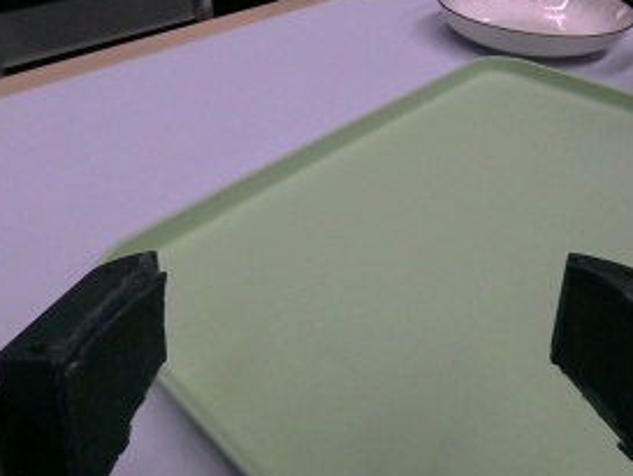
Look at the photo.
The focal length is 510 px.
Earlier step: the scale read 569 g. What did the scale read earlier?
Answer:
The scale read 569 g.
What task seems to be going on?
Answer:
Reaching over an empty tray
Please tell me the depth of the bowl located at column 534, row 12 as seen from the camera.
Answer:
The depth is 53.8 cm.
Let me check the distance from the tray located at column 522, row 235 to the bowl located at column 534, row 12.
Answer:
Close to 37.8 cm.
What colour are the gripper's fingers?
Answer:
The gripper's fingers are black.
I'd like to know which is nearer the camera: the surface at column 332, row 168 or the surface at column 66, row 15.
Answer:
The surface at column 332, row 168 is closer.
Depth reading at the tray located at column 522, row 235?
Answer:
27.1 cm, roughly.
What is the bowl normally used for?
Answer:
It is normally used for holding or serving food.
